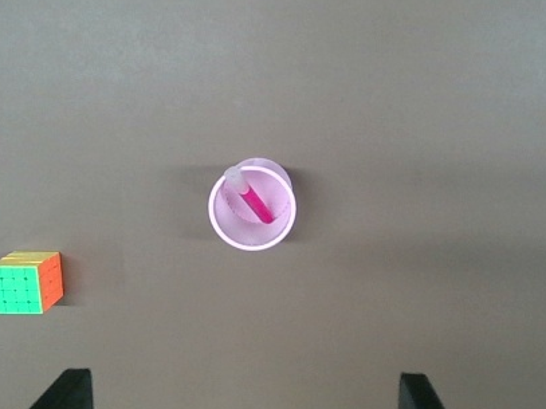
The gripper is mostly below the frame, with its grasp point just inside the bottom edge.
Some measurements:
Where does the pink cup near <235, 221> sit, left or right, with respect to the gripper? left
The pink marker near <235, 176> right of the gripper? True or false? false
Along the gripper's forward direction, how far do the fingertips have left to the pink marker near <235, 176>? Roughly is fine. 37 cm
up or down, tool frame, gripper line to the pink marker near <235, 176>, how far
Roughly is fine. 6 cm up
